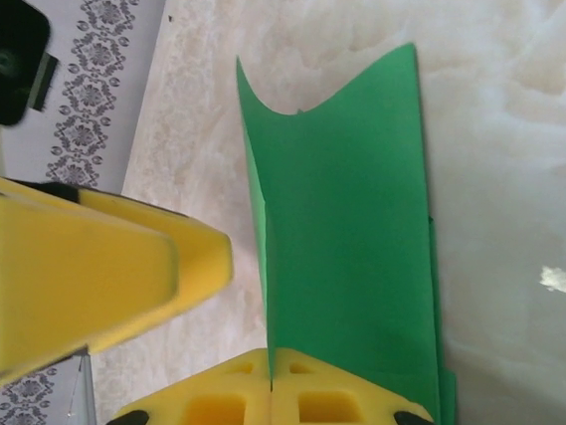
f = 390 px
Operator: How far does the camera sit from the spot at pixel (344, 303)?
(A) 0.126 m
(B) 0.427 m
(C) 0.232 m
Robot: (A)
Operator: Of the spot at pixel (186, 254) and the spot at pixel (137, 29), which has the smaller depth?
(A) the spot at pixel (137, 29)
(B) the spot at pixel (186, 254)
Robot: (B)
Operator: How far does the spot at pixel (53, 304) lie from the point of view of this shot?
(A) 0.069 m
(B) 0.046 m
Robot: (A)
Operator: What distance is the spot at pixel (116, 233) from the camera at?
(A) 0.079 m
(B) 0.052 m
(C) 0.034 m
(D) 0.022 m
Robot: (A)
